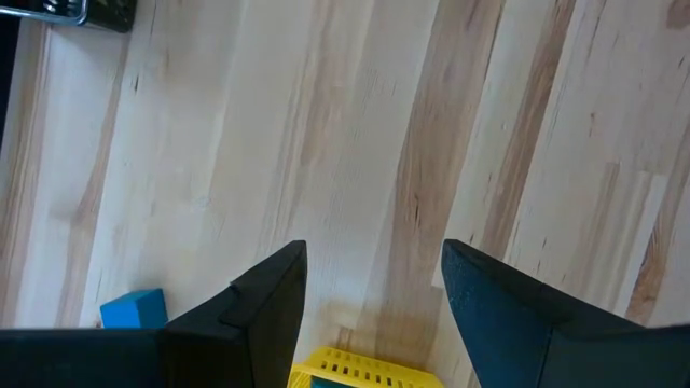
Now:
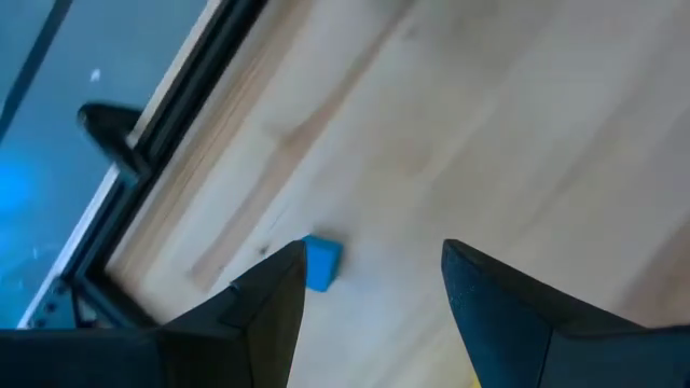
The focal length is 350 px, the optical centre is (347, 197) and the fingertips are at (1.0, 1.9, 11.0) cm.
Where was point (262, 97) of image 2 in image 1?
[40, 188]
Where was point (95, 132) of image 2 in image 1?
out of view
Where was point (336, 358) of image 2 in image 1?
out of view
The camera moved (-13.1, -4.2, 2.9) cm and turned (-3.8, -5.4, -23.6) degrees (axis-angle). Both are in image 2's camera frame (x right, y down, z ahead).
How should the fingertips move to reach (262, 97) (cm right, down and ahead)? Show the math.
Same point in image 1: (40, 188)
Lens distortion: small
Without the rotation = (40, 188) rotated by (3.8, 5.4, 23.6) degrees = (121, 58)
Parallax in x = 121 − 262 = -141 px
Pixels from centre = 121 − 347 = -226 px
Depth = (focal length × move right − pixels from centre × move ahead) ÷ parallax = (350 × (-13.1) − (-226) × 2.9) ÷ (-141) = (-4585 − (-655.4)) ÷ (-141) = -3929.6 ÷ (-141) = 27.9 cm
Right of the camera = (x − centre x) × depth ÷ focal length = (262 − 347) × 27.9 ÷ 350 = -6.8 cm
Down from the camera = (y − centre y) × depth ÷ focal length = (97 − 197) × 27.9 ÷ 350 = -8.0 cm
Offset = (right, down, depth) − fingertips = (-6.8, -8.0, 27.9) − (1.0, 1.9, 11.0) = (-7.8, -9.9, 16.9) cm
Between the fingers? no
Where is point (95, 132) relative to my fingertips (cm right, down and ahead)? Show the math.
Same point in image 1: out of view, so can't triangulate
Depth by eye ≈ 26.7 cm
Right of the camera ≈ -19.5 cm
Down from the camera ≈ -5.0 cm
Offset = (right, down, depth) − fingertips = (-19.5, -5.0, 26.7) − (1.0, 1.9, 11.0) = (-20.5, -6.9, 15.7) cm
Between the fingers? no
